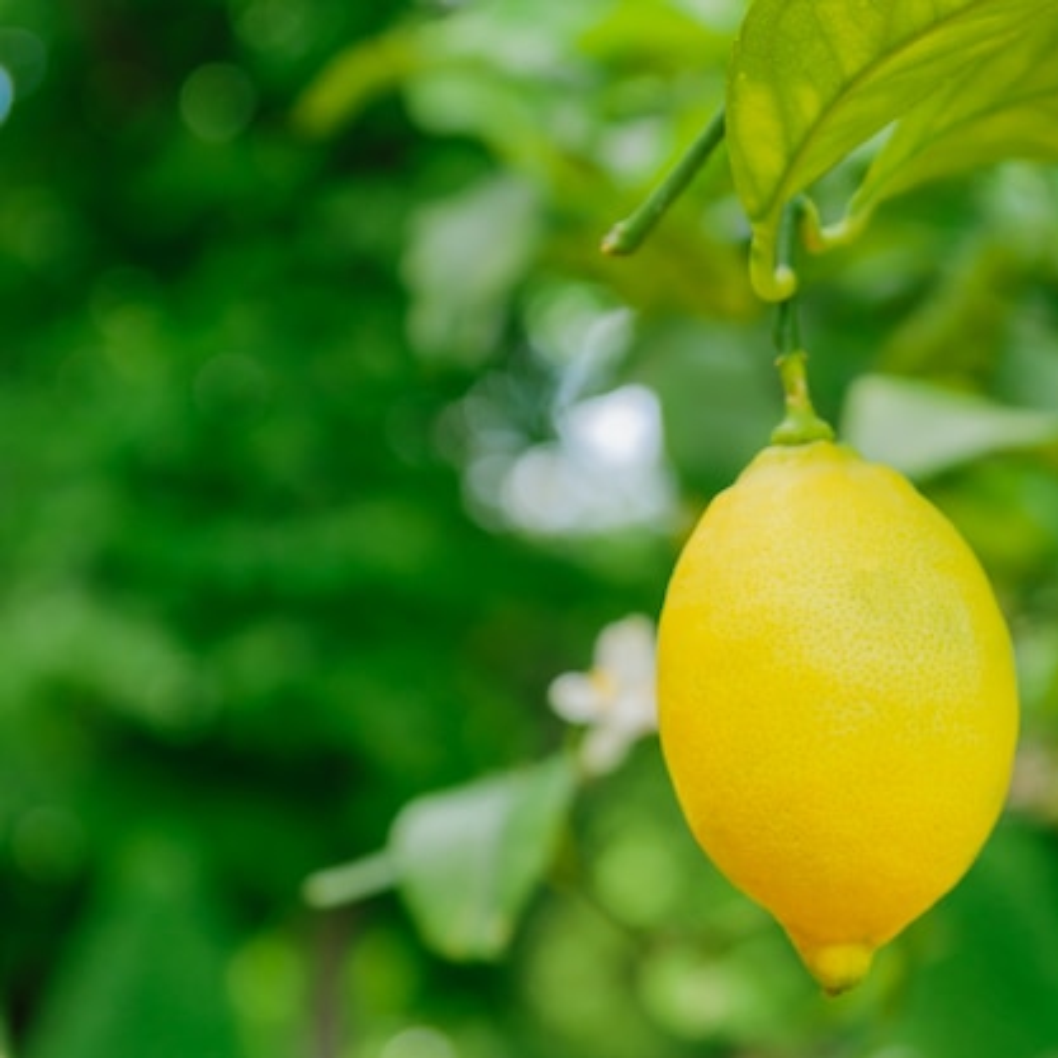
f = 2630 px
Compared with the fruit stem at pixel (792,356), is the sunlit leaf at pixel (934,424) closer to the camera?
no

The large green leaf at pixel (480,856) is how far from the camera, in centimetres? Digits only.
60

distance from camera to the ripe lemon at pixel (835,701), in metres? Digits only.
0.41

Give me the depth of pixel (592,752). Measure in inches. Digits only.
25

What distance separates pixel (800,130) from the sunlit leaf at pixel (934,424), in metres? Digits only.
0.19

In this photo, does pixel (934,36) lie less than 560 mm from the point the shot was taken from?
yes

